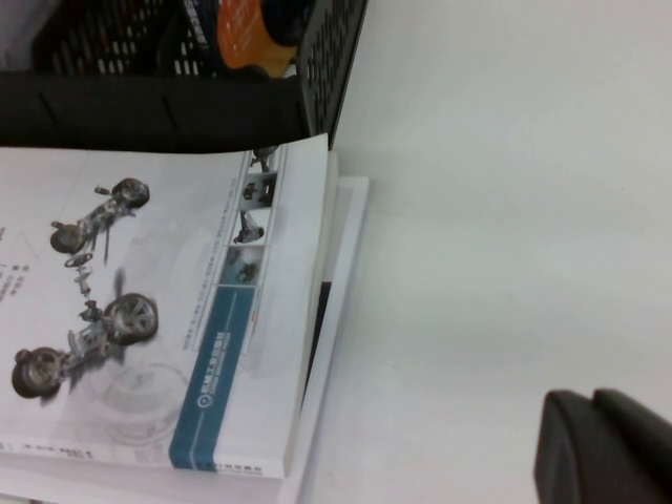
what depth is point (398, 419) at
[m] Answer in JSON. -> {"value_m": 0.32}
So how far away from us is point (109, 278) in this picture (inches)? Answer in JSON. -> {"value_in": 14}
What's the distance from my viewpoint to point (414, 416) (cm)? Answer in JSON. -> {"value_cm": 32}
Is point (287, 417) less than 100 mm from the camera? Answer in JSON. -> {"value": false}
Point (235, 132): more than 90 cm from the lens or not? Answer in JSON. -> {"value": false}
